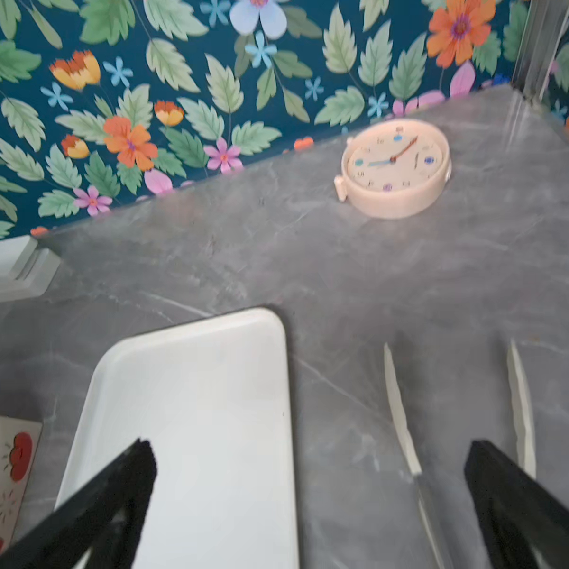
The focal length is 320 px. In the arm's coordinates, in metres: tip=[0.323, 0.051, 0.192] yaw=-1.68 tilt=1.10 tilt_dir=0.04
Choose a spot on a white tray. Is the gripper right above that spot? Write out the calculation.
White tray: pixel (188, 388)
Going straight down, the gripper lands at: (377, 489)
Offset right in the picture ≈ -0.176 m
Offset up in the picture ≈ 0.085 m
Picture right, in the arm's axes = (cos(yaw), sin(yaw)) = (cos(-1.68), sin(-1.68)) = (-0.109, -0.994)
Picture up, in the arm's axes = (-sin(yaw), cos(yaw)) = (0.994, -0.109)
Move = offset right × picture right + offset up × picture up = -0.176 × (-0.109, -0.994) + 0.085 × (0.994, -0.109) = (0.104, 0.166) m
Target = tip + move = (0.323, 0.051) + (0.104, 0.166) = (0.427, 0.217) m
Distance to move = √(0.104² + 0.166²) = 0.196 m
Lined up (within 0.02 m)? 0.196 ≥ 0.02, so no
